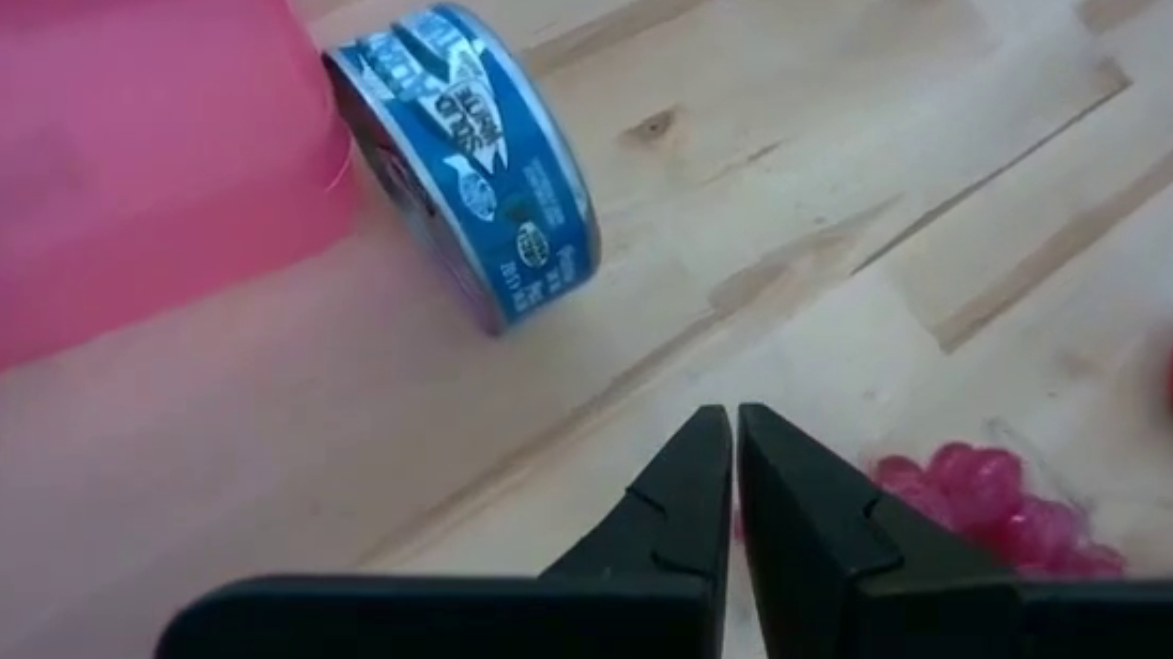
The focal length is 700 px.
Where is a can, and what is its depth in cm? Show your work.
Pixel: (463, 144)
Edge pixels: (391, 25), (555, 299)
Size in pixels = √((555 − 391)² + (299 − 25)²) = 319 px
Physical size ≈ 7.4 cm
Distance = focal length × physical size ÷ size in pixels = 700 × 7.4 ÷ 319 = 16.2 cm
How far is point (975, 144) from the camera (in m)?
0.277
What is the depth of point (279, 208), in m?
0.170
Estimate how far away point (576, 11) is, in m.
0.256
